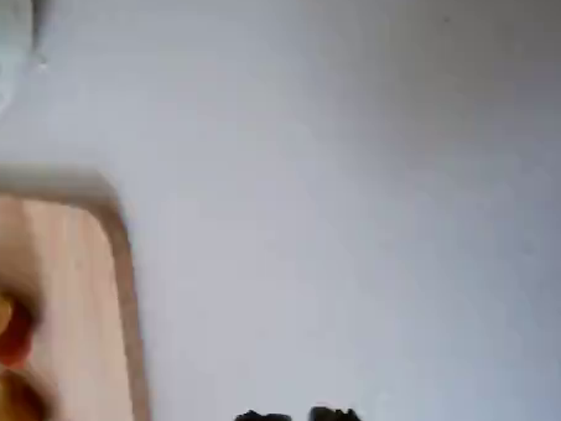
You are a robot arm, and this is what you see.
Out of the spot at pixel <452, 136> and the spot at pixel <31, 165>, closest to the camera is the spot at pixel <452, 136>.
Out of the spot at pixel <173, 256> and the spot at pixel <352, 348>, closest to the camera is the spot at pixel <352, 348>.
The distance from the camera to the spot at pixel <499, 301> is 0.117m.
Seen from the camera, the spot at pixel <551, 224> lies at a depth of 0.109m.
The spot at pixel <534, 20> lies at roughly 0.102m from the camera.
The spot at pixel <534, 20> lies at a distance from the spot at pixel <551, 224> of about 0.044m.
Measured in 3D, the distance from the spot at pixel <452, 136> to the spot at pixel <173, 256> is 0.098m.
